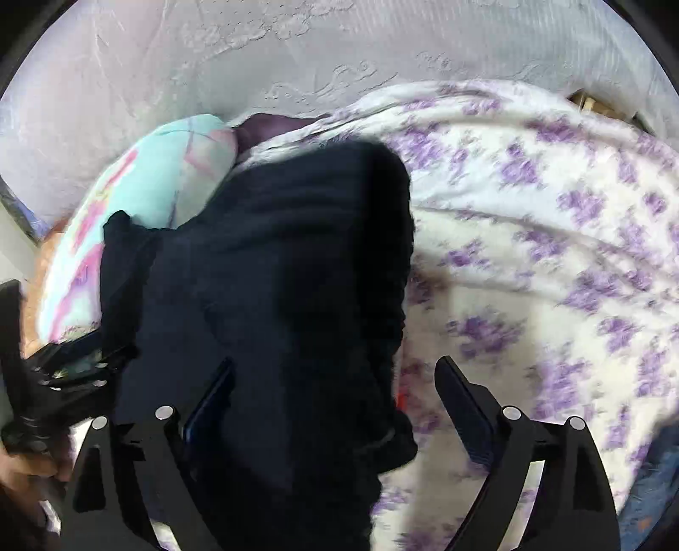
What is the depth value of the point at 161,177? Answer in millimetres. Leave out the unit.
261
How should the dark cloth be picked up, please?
Please grip a thick fold of it firmly and lift slowly so that it doesn't slip or snag.
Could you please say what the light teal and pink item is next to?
The dark folded cloth.
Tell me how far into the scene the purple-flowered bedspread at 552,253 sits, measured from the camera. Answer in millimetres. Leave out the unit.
168
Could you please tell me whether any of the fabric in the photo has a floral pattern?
Yes, it does.
